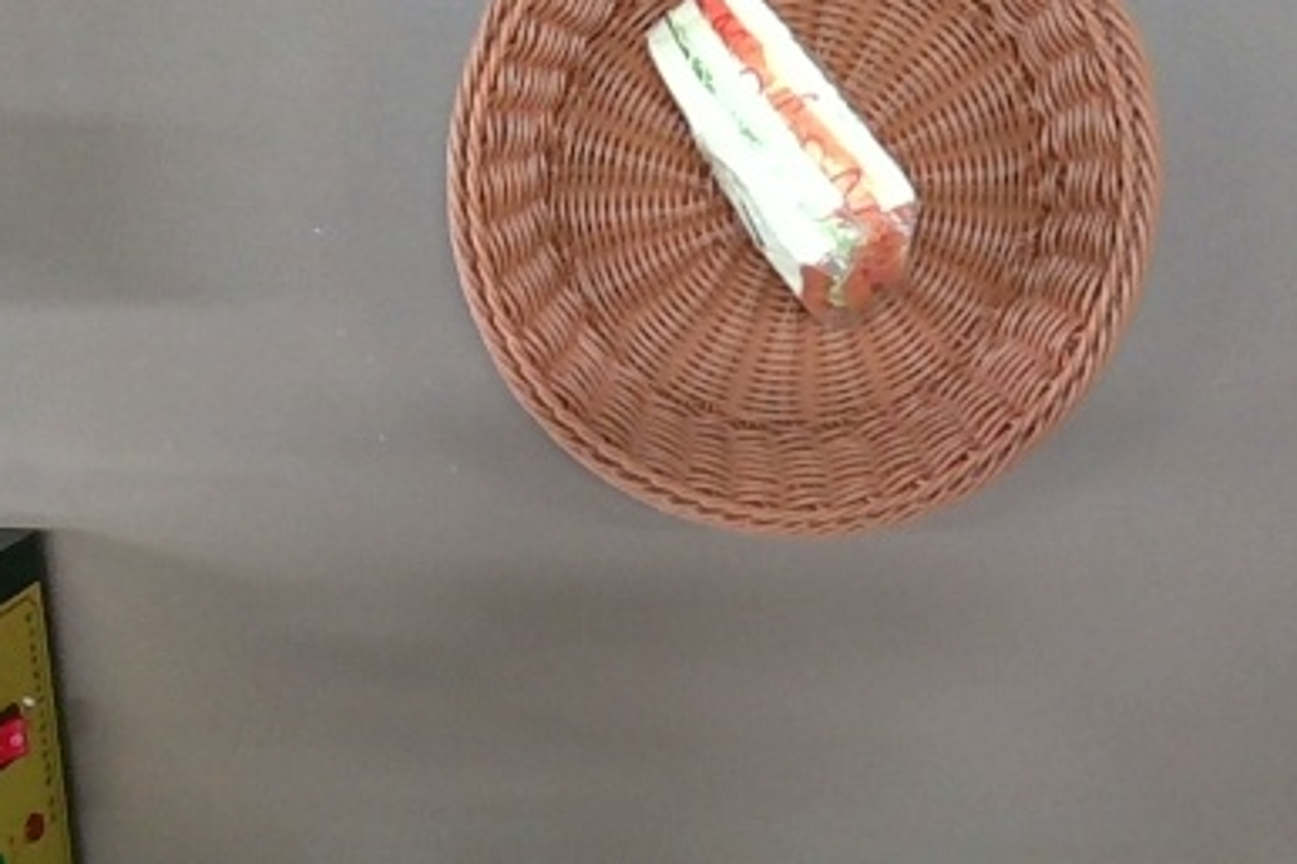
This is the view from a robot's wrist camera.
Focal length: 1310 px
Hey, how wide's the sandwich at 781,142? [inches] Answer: My estimate is 2.2 inches.
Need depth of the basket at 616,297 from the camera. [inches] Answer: Estimated at 23.3 inches.
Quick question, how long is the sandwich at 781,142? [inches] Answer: close to 5.8 inches
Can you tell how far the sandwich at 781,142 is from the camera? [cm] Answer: That's 49.3 centimetres.
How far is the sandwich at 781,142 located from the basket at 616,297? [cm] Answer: It's about 13.0 centimetres.
